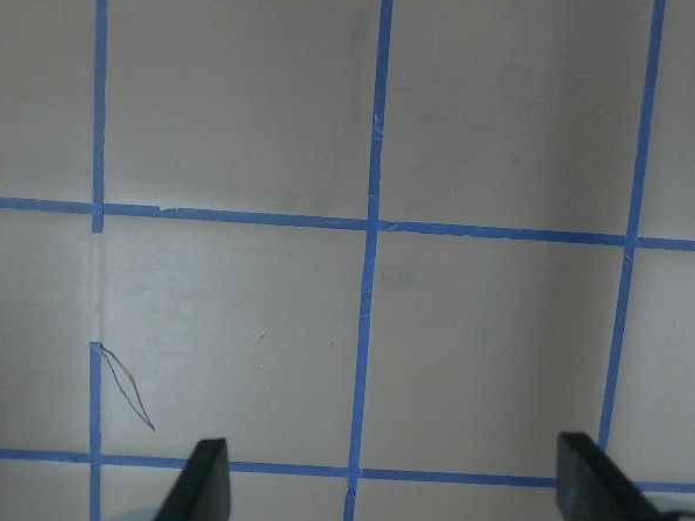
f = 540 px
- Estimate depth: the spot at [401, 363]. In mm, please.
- about 511 millimeters
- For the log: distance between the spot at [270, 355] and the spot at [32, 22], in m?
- about 0.357 meters
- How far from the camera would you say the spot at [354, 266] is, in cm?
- about 49.7 centimeters
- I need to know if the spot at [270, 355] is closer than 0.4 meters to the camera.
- no
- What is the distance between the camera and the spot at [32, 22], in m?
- about 0.460 meters
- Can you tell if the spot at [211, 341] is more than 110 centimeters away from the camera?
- no
